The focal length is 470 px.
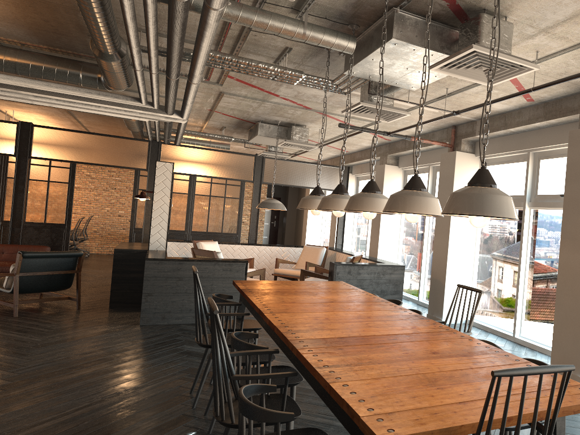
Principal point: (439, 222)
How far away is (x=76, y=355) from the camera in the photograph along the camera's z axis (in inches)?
176

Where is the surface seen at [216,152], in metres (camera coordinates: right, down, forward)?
(-4.70, -1.46, 9.90)

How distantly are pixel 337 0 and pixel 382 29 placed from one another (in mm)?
469

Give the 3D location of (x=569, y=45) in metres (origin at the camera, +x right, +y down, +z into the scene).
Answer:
(1.09, -1.49, 3.95)

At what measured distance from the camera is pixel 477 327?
7188 millimetres

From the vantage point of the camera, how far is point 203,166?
978 cm

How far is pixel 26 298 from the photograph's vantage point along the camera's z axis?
670 cm

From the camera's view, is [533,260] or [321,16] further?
[533,260]

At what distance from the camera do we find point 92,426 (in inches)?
123

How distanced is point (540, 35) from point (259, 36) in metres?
2.52

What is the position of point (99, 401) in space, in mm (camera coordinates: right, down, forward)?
(-2525, 1332, 3505)

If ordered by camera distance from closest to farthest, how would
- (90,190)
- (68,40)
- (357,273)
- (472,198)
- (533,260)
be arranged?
(472,198) < (68,40) < (533,260) < (357,273) < (90,190)

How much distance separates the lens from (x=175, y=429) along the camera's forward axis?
316 centimetres

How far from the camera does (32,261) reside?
5.87 meters

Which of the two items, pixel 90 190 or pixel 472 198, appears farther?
pixel 90 190

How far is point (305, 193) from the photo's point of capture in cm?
1623

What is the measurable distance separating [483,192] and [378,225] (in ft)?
25.8

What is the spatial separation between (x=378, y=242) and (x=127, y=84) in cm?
536

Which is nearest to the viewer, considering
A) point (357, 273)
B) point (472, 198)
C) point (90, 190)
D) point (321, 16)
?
point (472, 198)

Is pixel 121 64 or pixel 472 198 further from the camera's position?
pixel 121 64

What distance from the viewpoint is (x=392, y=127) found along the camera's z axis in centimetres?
796

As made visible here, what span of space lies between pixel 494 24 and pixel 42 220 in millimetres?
10225

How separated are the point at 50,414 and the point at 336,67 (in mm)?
3811
